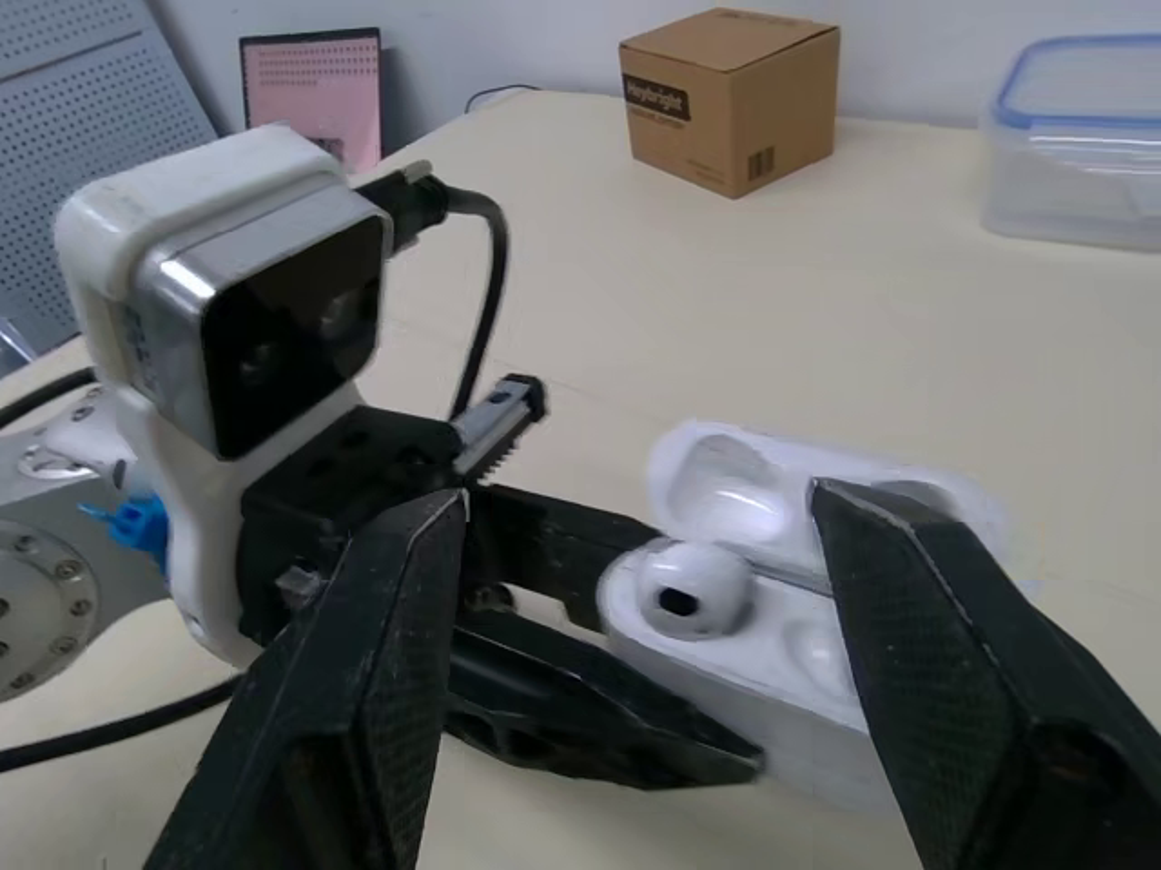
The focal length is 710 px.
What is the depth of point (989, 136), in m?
0.41
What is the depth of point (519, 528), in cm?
15.1
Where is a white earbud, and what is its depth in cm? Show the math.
Pixel: (695, 588)
Endpoints: (637, 590), (751, 590)
Size in the image = 751 - 637 = 114 px
Actual size: about 1.6 cm
Distance = focal length * actual size / size in the image = 710 * 1.6 / 114 = 10.0 cm
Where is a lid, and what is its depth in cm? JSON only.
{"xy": [722, 40], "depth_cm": 51.4}
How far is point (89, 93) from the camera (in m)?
1.04
